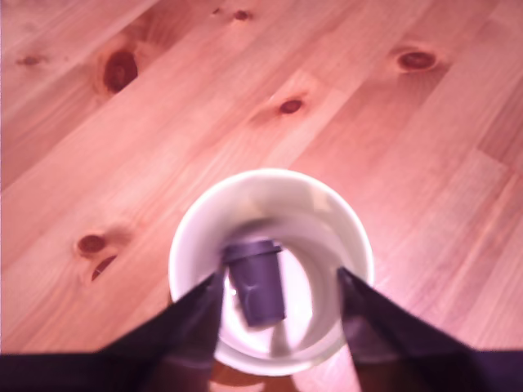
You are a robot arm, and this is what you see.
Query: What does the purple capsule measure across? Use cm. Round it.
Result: 3cm
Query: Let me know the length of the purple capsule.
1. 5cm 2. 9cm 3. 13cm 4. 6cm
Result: 1
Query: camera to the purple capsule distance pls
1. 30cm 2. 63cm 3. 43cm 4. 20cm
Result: 4
